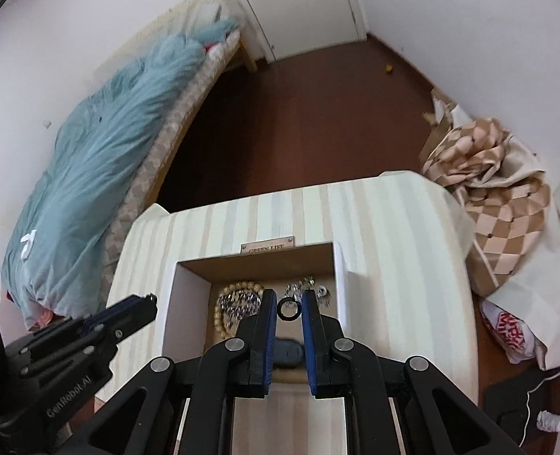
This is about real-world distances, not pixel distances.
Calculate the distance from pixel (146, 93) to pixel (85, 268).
23.9 in.
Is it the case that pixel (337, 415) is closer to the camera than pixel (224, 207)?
Yes.
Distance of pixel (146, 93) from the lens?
25.7 in.
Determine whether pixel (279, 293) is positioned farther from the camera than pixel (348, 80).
No.
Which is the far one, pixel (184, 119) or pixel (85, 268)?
Pixel (184, 119).
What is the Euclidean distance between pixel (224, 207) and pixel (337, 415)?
12.6 in.
